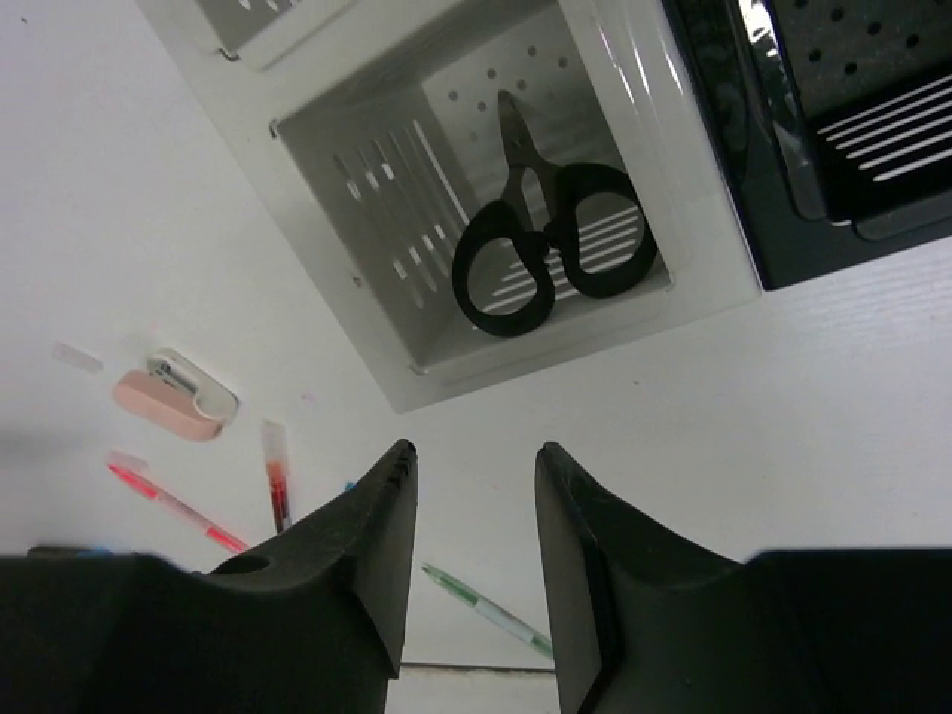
Input: Can you tell me if the pink eraser is right or left of the white organiser at <359, 119> in this shot?
Output: left
Input: Where the pink eraser at <143, 394> currently is, that's where the scissors at <570, 185> should go; what's the move in the camera's left/right, up/down and forward/back directions? In cm, please. Use signs: + is left and down and forward.
Output: 23.0, 7.2, 17.5
Input: Which vertical direction in the frame gets the white organiser at <359, 119> over to the pink eraser?
Output: down
Input: Assess: is the pink eraser narrow enough for a finger spread of 1 centimetre?
Output: No.
Input: The pink eraser is where the white organiser at <359, 119> needs to go. Does it have to move closer to the camera or farther from the camera?
Output: farther
